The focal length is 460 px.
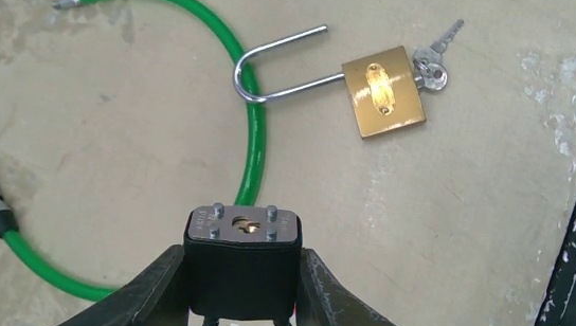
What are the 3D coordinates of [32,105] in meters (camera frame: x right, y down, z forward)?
(-0.241, -0.054, 0.419)

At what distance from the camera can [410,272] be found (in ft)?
1.019

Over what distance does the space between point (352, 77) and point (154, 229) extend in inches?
7.68

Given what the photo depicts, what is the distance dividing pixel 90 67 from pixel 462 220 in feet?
1.105

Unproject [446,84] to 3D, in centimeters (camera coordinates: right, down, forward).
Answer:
(11.0, -5.5, 32.4)

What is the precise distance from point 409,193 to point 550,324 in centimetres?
11.7

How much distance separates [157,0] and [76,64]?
0.312ft

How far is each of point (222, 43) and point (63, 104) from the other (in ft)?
0.532

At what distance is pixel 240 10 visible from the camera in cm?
37.9

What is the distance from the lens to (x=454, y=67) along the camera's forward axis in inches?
12.90

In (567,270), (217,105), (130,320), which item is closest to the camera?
(130,320)

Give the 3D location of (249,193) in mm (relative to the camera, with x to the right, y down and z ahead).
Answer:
(-29, 23, 340)

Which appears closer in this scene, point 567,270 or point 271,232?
point 271,232

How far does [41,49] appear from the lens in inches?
16.80

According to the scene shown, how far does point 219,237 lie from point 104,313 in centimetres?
4.3

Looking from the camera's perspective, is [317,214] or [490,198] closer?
[490,198]

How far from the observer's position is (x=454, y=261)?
0.305 metres

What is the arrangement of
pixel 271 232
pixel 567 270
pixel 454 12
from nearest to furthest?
pixel 271 232, pixel 567 270, pixel 454 12

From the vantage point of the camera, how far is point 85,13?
0.420m

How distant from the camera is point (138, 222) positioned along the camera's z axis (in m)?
0.368

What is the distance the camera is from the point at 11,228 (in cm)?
38.9

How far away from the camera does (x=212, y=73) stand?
375mm

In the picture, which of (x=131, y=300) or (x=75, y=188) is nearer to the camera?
(x=131, y=300)
